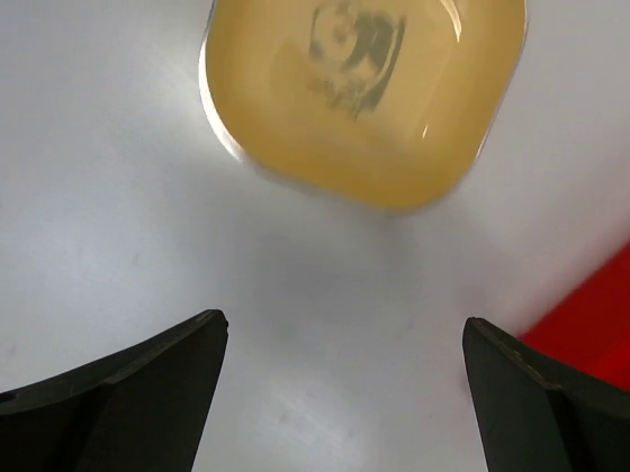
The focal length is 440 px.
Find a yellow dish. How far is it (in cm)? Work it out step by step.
Position in the image: (366, 100)
Edge pixels: (213, 105), (497, 105)
Size in the image = 497 - 213 = 284 px
Real size ≈ 16.0 cm
Distance = focal length * real size / size in the image = 440 * 16.0 / 284 = 24.8 cm
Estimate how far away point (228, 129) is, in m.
0.23
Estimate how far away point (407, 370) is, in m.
0.31
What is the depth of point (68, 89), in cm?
22.0
